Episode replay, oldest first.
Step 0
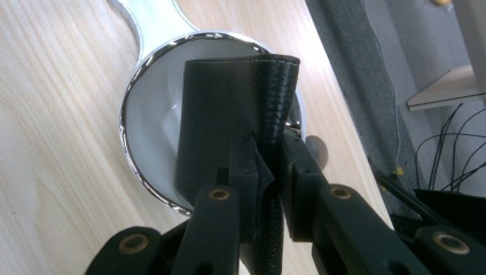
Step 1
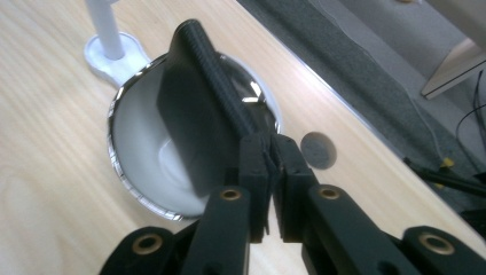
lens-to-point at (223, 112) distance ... 0.131 m.
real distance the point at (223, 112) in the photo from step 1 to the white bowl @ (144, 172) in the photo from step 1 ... 0.112 m.
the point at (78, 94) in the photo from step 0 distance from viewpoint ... 0.212 m.
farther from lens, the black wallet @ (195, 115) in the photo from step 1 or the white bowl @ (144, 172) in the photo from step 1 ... The white bowl.
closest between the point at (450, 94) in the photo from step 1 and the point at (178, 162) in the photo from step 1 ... The point at (178, 162) in the photo from step 1.
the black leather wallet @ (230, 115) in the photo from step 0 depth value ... 0.122 m.
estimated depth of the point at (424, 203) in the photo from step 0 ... 1.228 m.
